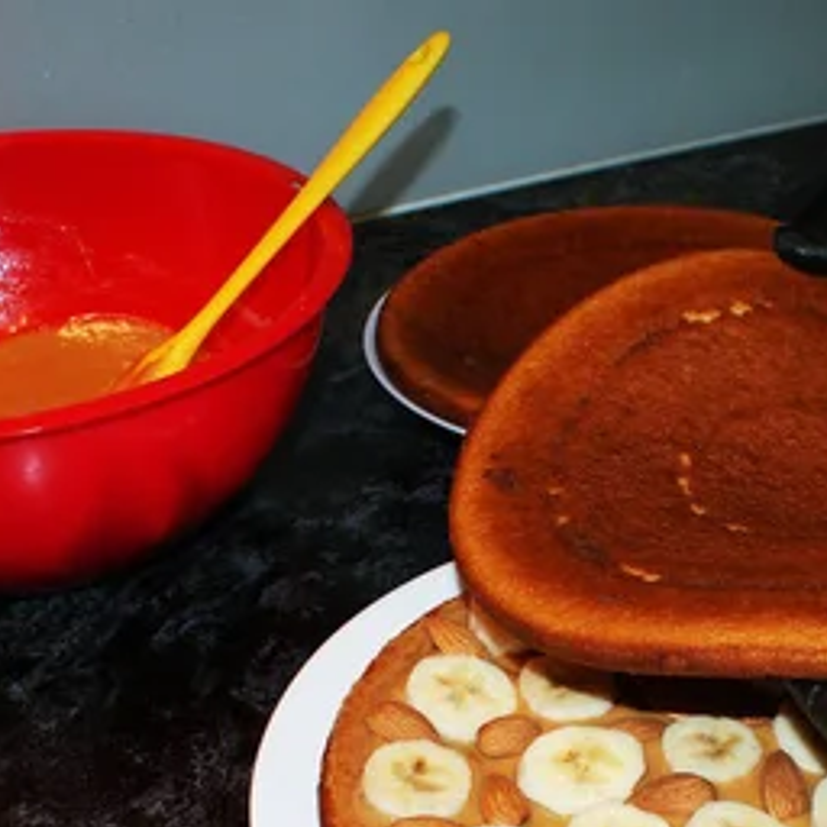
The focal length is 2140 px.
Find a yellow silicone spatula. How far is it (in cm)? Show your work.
Location: (298, 208)
Opposite edges: (121, 386), (447, 37)
Size in the image = √((447 − 121)² + (386 − 37)²) = 478 px
Physical size ≈ 17.0 cm
Depth = focal length × physical size / size in the image = 2140 × 17.0 / 478 = 76.1 cm
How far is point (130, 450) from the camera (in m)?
0.70
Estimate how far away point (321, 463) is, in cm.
86.2
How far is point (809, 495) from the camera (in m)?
0.69
